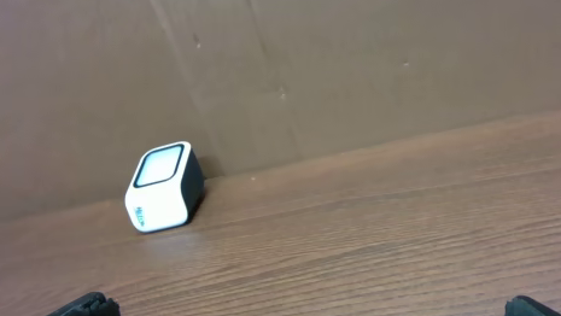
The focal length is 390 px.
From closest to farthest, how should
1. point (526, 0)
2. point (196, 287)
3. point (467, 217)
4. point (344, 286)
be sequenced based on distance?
point (344, 286), point (467, 217), point (196, 287), point (526, 0)

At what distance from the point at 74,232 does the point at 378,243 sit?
1.776ft

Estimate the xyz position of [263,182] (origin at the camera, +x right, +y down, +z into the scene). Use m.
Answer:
(-0.025, 0.039, 0.624)

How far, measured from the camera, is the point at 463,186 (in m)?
0.432

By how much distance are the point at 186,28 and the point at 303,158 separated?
0.884 feet

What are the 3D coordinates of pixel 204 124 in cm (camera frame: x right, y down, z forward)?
(-12.6, -5.5, 67.6)

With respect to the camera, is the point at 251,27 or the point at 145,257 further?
the point at 251,27

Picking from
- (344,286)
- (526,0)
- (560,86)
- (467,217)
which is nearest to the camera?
(344,286)

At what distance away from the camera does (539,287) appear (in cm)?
28.0

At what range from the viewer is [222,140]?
26.80 inches

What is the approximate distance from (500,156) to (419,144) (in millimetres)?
125

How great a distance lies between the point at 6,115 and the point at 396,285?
0.767 m

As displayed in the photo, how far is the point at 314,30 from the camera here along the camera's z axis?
22.16 inches

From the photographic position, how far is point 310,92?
1.983 feet

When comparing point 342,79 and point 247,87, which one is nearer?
point 342,79

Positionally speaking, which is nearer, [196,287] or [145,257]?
[196,287]

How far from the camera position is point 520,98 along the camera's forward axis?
0.534 meters

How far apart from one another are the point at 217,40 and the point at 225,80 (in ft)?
0.200

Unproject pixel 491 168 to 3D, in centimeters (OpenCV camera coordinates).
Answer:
(25.3, 1.2, 44.6)

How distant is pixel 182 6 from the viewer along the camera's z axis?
59.2 cm

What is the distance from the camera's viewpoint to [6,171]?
0.835 metres

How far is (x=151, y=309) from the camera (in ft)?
1.394

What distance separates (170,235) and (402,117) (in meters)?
0.382
